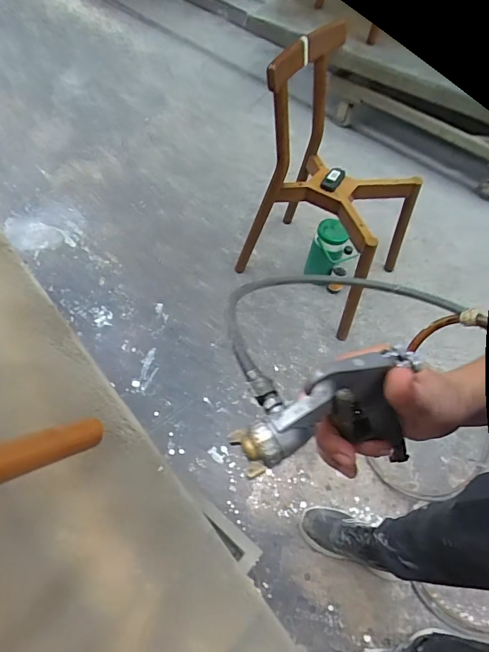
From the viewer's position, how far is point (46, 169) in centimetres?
205.7

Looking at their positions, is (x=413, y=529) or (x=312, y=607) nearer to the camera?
(x=413, y=529)

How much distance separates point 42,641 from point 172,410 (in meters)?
0.765

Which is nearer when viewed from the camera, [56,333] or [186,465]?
[56,333]

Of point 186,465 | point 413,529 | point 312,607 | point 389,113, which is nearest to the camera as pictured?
point 413,529

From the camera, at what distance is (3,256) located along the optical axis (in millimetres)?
1107

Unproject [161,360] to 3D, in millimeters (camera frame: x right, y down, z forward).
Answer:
(-287, 119, 1495)

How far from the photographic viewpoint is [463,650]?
2.631ft

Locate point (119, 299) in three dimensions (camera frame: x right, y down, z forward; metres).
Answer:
(-0.472, -0.100, 1.635)

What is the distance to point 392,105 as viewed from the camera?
2359 millimetres

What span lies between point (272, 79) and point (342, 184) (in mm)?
464

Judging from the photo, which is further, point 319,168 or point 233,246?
point 233,246

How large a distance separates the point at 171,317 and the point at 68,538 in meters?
0.943

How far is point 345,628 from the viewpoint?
3.581ft

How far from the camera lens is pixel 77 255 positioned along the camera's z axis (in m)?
1.761

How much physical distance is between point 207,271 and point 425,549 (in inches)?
49.06

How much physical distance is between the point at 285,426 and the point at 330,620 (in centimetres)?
109.9

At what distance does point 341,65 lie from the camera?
2.061m

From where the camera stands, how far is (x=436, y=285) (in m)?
1.817

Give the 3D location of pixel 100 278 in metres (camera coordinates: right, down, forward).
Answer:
(-0.561, -0.186, 1.685)

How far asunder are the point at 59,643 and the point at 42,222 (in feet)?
5.354

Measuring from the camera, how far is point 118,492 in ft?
2.675

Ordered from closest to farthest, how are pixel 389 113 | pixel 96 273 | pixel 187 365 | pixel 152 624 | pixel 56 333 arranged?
pixel 152 624
pixel 56 333
pixel 187 365
pixel 96 273
pixel 389 113
